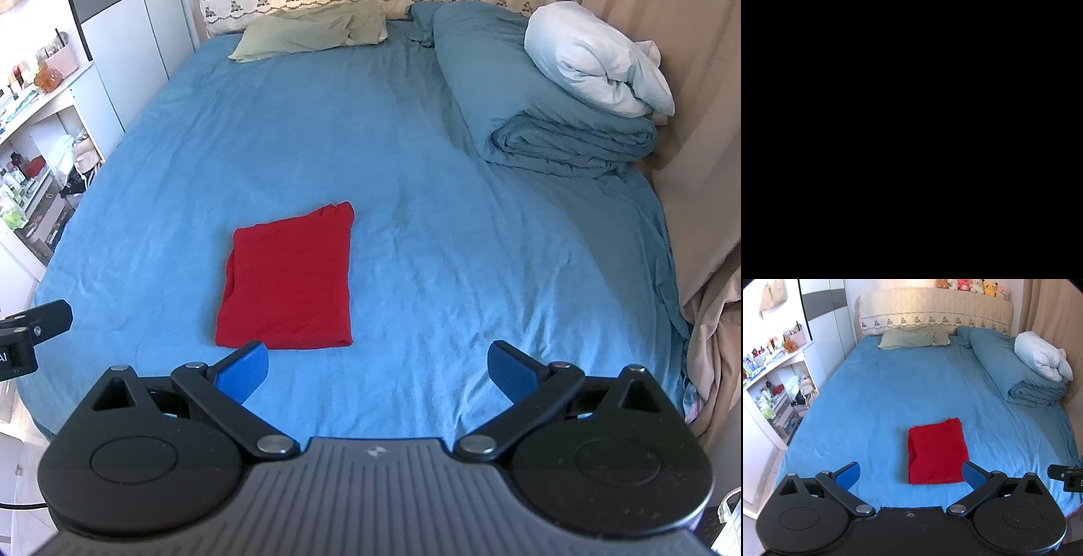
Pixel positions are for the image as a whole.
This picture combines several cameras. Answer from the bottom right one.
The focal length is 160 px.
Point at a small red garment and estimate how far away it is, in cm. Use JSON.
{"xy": [936, 452], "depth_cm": 58.9}
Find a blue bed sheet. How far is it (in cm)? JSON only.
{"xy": [891, 389], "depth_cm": 87.8}
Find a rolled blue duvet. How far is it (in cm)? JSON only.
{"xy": [1017, 373], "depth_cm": 71.1}
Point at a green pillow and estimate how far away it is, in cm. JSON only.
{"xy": [915, 336], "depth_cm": 130.4}
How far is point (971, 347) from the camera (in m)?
1.304
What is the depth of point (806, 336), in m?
0.795
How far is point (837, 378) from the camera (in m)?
0.981
